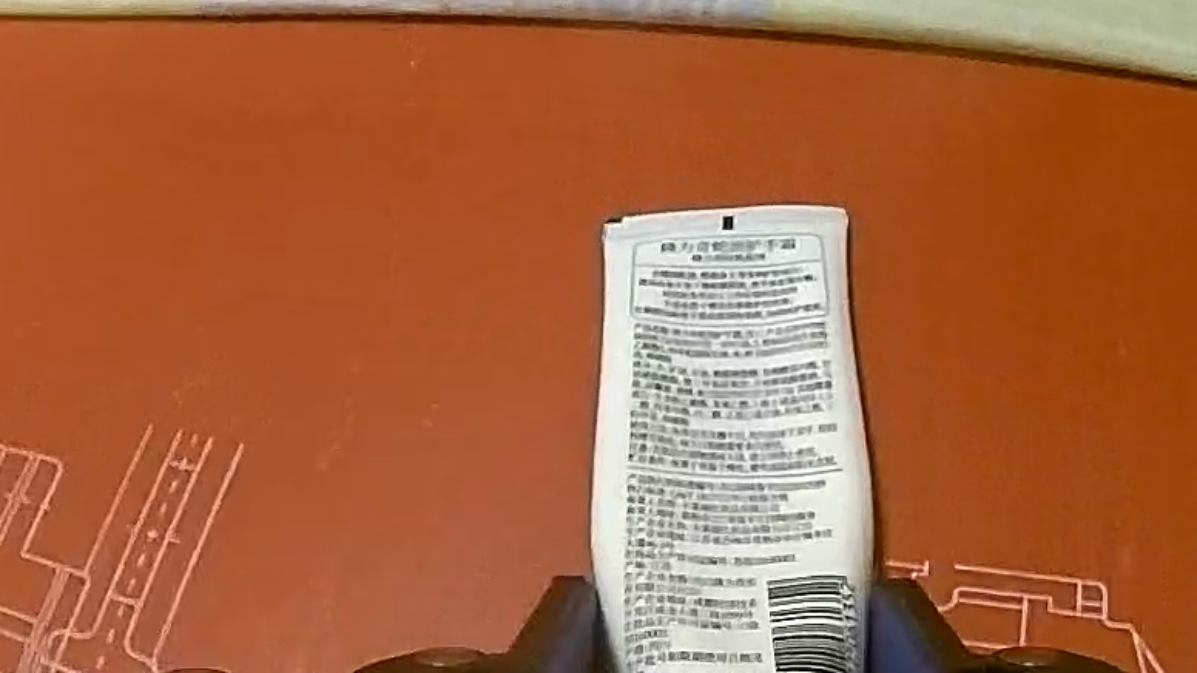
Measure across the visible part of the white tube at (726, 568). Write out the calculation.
Real size ≈ 3.8 cm
Opposite edges: (592, 572), (877, 564)
Size in pixels = √((877 - 592)² + (572 - 564)²) = 285 px
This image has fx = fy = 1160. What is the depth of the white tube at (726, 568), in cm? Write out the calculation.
Distance from the camera = focal length · real size / size in pixels = 1160 · 3.8 / 285 = 15.5 cm
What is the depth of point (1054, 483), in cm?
18.4
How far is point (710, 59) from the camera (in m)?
0.246
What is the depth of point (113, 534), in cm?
18.4
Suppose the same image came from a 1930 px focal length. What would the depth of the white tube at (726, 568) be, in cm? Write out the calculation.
Distance from the camera = focal length · real size / size in pixels = 1930 · 3.8 / 285 = 25.7 cm
